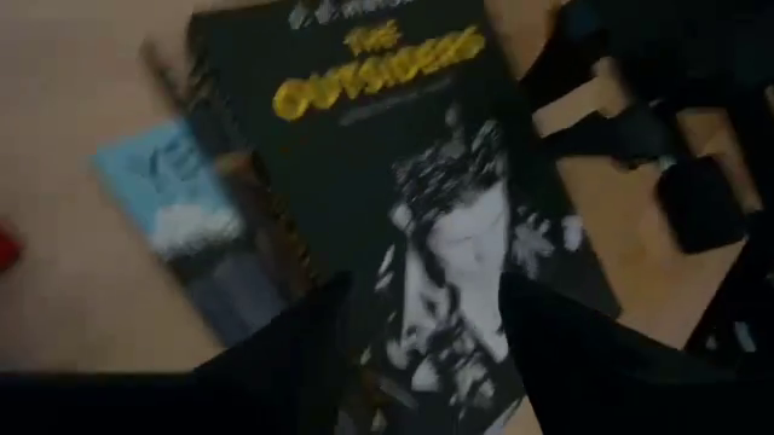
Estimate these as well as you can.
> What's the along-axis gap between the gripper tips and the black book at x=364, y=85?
Around 8.7 centimetres forward.
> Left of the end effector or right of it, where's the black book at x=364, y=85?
I'm going with left.
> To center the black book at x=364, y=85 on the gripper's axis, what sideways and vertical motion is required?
You'd move 2.2 centimetres left and 5.3 centimetres up.
